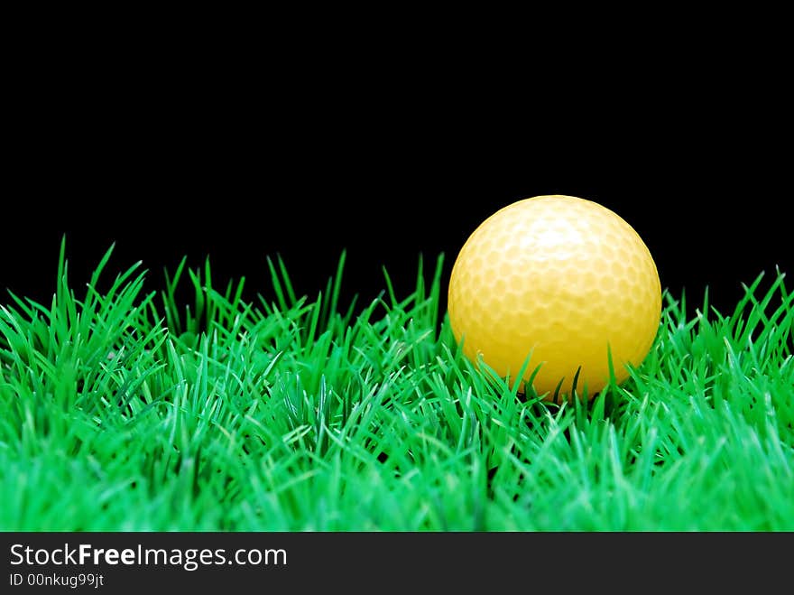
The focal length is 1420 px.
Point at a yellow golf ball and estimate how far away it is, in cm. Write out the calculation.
Location: (556, 294)
Edge pixels: (451, 274), (660, 314)
Apparent span = √((660 − 451)² + (314 − 274)²) = 213 px
Actual span ≈ 4.3 cm
Distance from the camera = focal length × actual span / apparent span = 1420 × 4.3 / 213 = 28.7 cm
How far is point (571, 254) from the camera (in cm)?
28.1
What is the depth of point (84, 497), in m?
0.241
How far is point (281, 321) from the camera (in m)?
0.330
